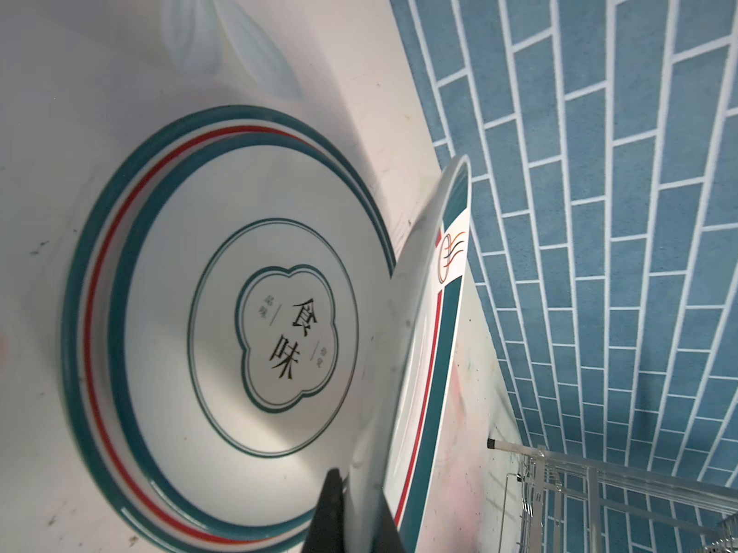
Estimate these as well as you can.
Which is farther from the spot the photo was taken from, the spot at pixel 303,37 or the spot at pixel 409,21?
the spot at pixel 409,21
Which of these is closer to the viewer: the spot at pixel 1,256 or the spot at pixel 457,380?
the spot at pixel 1,256
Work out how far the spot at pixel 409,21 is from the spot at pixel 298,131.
about 24.9 centimeters
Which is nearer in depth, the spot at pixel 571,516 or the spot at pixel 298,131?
the spot at pixel 298,131
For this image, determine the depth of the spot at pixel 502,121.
about 39.0 centimeters
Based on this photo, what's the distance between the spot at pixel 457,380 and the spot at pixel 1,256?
about 43.0 centimeters
